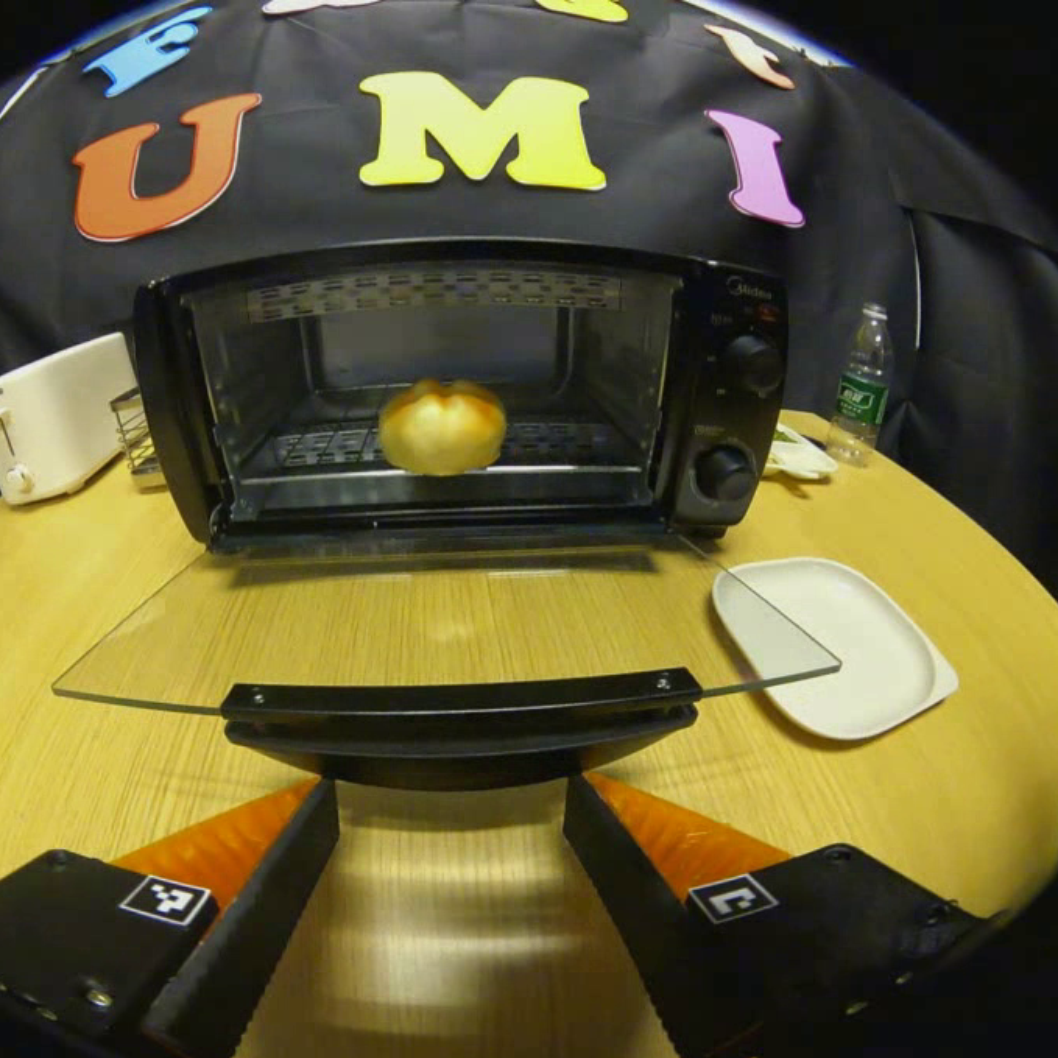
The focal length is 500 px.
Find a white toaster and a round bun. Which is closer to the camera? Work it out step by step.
White toaster: at (66, 394), depth ≈ 33.5 cm
Round bun: at (440, 418), depth ≈ 23.1 cm
Depths: 23.1 < 33.5
Answer: round bun
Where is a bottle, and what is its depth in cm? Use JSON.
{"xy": [862, 415], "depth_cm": 37.5}
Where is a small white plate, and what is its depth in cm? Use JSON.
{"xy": [842, 714], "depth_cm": 17.6}
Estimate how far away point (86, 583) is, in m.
0.277
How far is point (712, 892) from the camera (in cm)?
6.4
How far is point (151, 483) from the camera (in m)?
0.381
